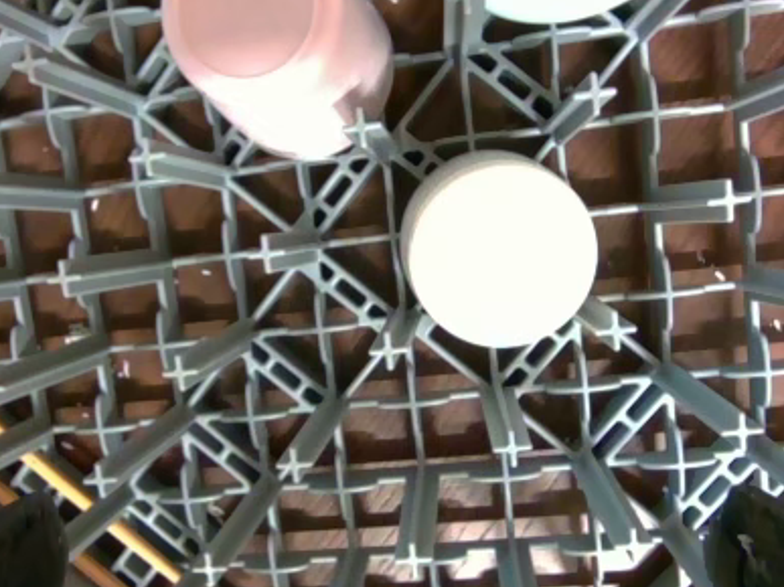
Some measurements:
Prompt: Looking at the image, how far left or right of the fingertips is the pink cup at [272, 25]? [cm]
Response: left: 3.2

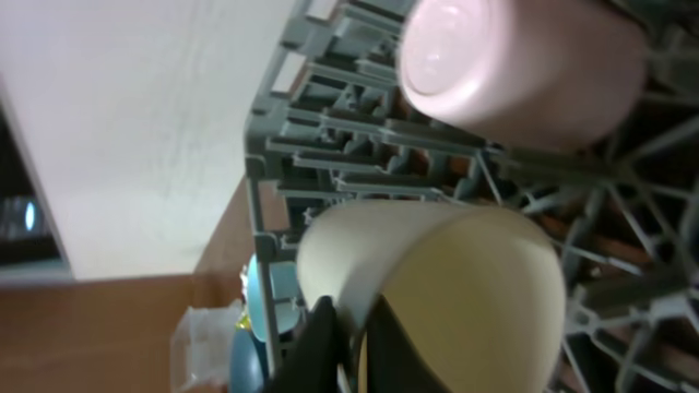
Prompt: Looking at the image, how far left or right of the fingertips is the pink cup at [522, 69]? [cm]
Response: right: 5.9

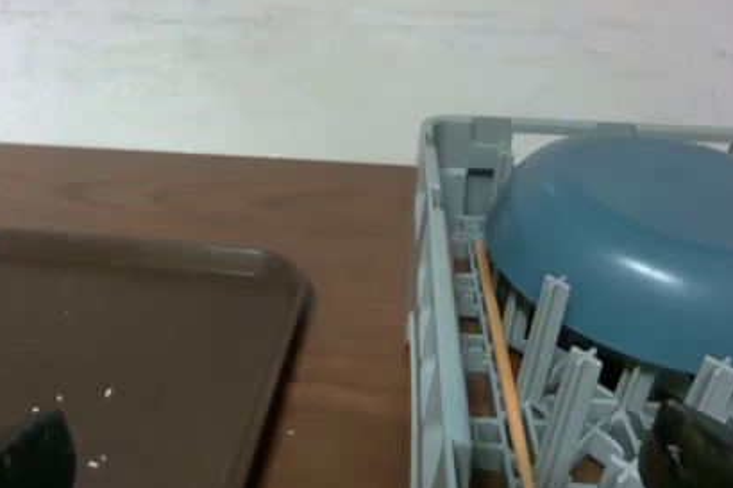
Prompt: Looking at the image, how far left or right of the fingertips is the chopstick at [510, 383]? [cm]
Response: right: 8.6

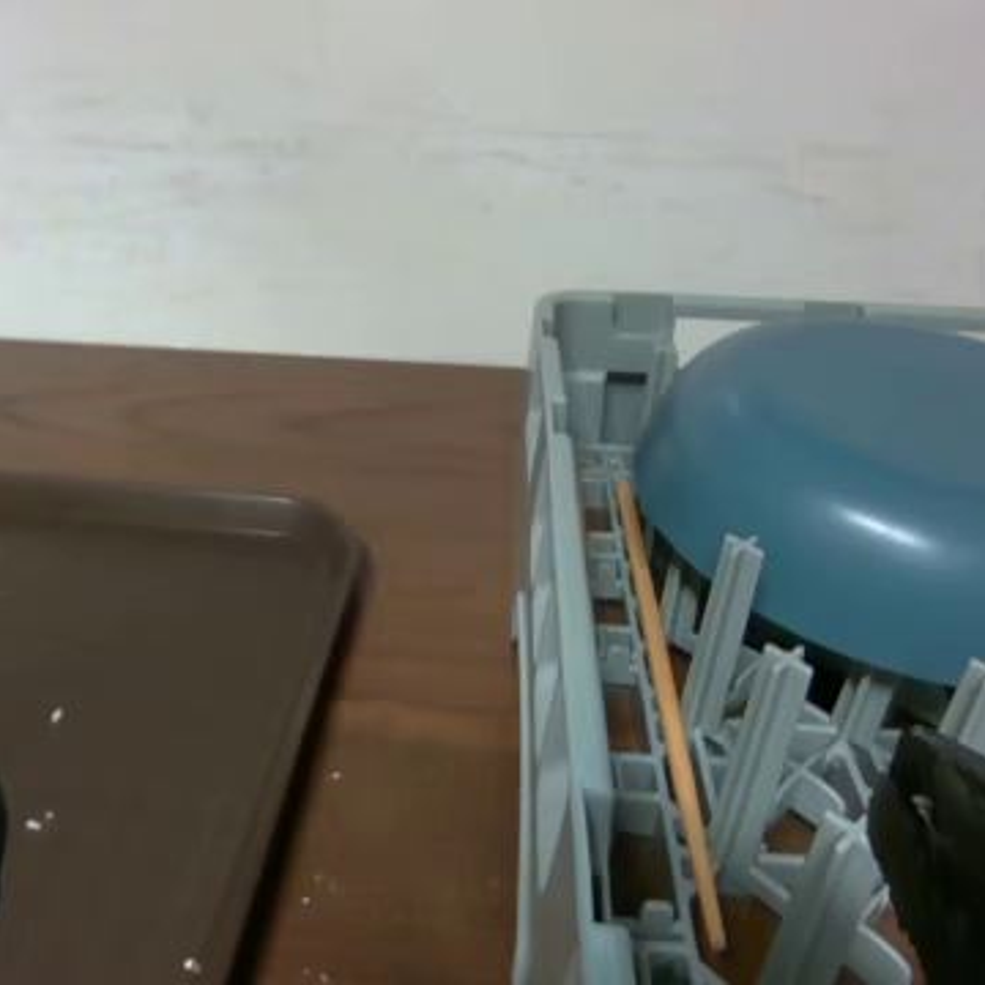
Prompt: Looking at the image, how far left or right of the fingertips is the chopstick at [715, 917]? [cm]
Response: right: 7.9

